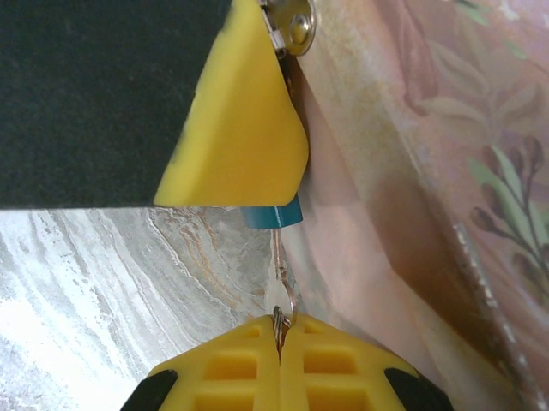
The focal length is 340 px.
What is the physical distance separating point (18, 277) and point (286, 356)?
0.140m

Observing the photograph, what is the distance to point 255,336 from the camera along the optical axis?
0.081 meters

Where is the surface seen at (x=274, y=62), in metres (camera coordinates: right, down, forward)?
(0.000, -0.024, 0.055)

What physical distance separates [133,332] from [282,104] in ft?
0.418

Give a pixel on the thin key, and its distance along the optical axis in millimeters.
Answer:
(280,317), 87 millimeters

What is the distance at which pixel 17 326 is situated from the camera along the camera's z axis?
142 millimetres

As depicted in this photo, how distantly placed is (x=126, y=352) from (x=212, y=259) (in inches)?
2.09

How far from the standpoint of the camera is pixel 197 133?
0.150 ft

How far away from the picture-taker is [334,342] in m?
0.074

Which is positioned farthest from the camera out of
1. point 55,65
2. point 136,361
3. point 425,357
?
point 136,361

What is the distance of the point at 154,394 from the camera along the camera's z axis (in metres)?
0.058

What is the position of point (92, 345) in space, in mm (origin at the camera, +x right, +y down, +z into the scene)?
(-78, 60, 142)

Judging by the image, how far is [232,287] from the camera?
151 mm

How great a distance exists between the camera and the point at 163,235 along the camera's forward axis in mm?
155

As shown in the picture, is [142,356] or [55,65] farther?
[142,356]

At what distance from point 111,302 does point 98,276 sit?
13 mm

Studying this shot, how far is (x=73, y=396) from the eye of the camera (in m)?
0.137

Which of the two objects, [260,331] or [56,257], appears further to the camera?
[56,257]
